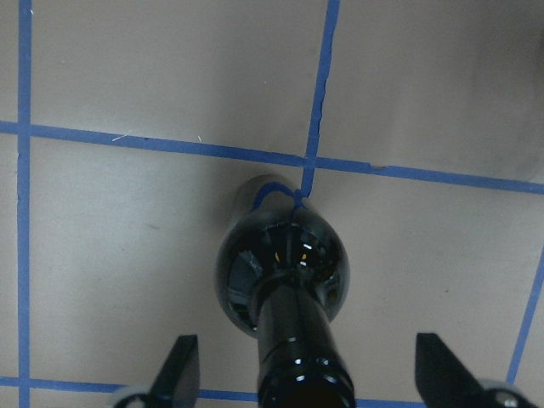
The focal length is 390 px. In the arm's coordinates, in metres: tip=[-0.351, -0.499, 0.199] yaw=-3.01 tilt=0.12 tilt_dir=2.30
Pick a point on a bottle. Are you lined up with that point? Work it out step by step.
Bottle: at (282, 282)
Where the gripper would land: (273, 224)
Offset right in the picture ≈ -0.008 m (measured parallel to the ground, though from here the point appears right of the landing spot)
Offset up in the picture ≈ 0.024 m (measured parallel to the ground, though from here the point appears below the landing spot)
Picture right, in the arm's axes = (cos(yaw), sin(yaw)) = (cos(-3.01), sin(-3.01)) = (-0.991, -0.131)
Picture up, in the arm's axes = (-sin(yaw), cos(yaw)) = (0.131, -0.991)
Move = offset right × picture right + offset up × picture up = -0.008 × (-0.991, -0.131) + 0.024 × (0.131, -0.991) = (0.011, -0.023) m
Goal = tip + move = (-0.351, -0.499) + (0.011, -0.023) = (-0.340, -0.522) m
Length of the move = √(0.011² + (-0.023)²) = 0.025 m
Lined up (within 0.02 m)? 0.025 ≥ 0.02, so no
